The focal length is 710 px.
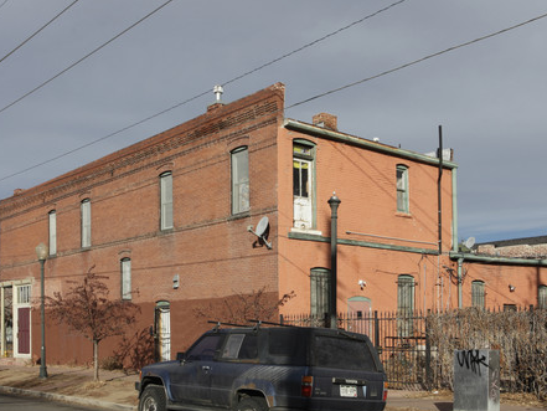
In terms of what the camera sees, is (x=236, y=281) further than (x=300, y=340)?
Yes

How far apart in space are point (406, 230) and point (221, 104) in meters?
7.57

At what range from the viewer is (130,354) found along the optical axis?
26.0m

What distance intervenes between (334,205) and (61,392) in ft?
32.0

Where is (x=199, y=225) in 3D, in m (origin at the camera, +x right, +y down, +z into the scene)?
(-2.44, 0.65, 23.32)

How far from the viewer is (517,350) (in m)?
14.7

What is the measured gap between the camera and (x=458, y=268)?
85.1ft

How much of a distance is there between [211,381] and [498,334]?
677cm

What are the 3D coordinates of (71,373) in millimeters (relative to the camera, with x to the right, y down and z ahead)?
(-7388, 6118, 25772)

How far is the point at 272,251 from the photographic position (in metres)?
20.3

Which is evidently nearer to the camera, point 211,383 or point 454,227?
point 211,383

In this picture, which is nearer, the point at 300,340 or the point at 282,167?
the point at 300,340

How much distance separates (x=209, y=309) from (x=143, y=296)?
4.42m

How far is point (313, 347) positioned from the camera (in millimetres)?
10648

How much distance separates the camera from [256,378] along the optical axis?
35.4 feet

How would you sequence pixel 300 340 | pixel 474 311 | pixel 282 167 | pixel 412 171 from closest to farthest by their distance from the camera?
1. pixel 300 340
2. pixel 474 311
3. pixel 282 167
4. pixel 412 171

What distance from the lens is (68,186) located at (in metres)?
31.7

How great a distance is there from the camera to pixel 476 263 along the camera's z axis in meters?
27.2

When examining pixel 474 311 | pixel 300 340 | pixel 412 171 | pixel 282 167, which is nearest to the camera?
pixel 300 340

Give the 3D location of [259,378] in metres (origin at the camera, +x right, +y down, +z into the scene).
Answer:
(-0.21, 2.63, 10.74)

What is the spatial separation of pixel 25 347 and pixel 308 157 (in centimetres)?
2077

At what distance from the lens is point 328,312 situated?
836 inches

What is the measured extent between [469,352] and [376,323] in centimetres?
596
